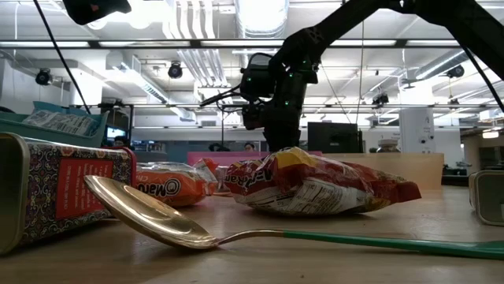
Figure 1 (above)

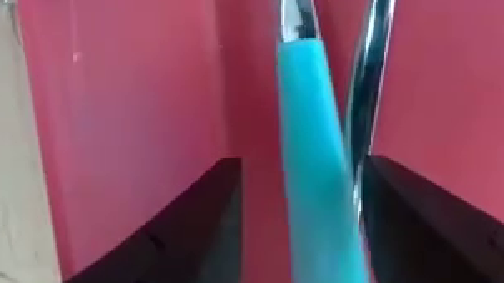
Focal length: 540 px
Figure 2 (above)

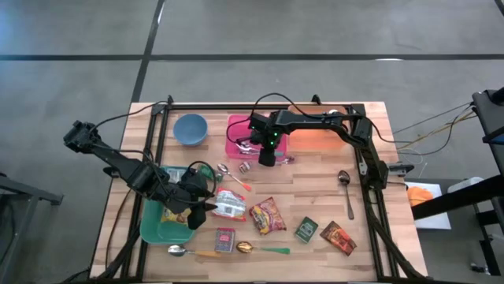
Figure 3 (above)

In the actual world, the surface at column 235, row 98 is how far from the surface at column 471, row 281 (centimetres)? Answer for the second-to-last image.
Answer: 7.5
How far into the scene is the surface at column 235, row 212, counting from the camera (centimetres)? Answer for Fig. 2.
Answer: 8.8
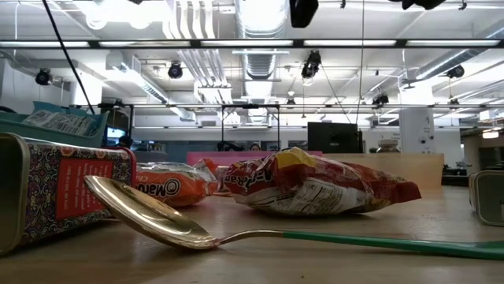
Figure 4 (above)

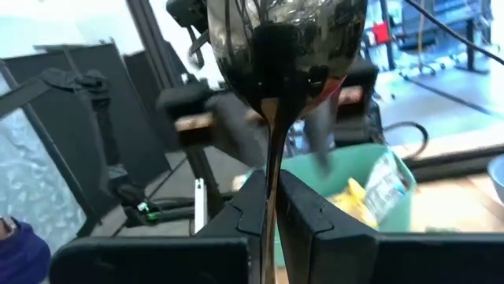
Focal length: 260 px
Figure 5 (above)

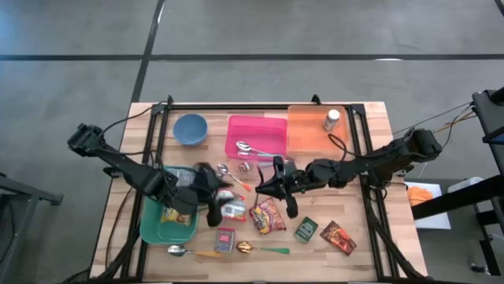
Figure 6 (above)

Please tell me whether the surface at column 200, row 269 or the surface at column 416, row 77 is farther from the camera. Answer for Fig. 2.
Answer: surface at column 416, row 77
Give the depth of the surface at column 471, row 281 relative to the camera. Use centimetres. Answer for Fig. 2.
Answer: 7.1
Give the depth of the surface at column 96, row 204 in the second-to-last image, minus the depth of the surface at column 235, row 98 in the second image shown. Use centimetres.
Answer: 252.7
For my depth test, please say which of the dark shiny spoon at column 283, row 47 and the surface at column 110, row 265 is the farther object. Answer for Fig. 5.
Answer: dark shiny spoon at column 283, row 47
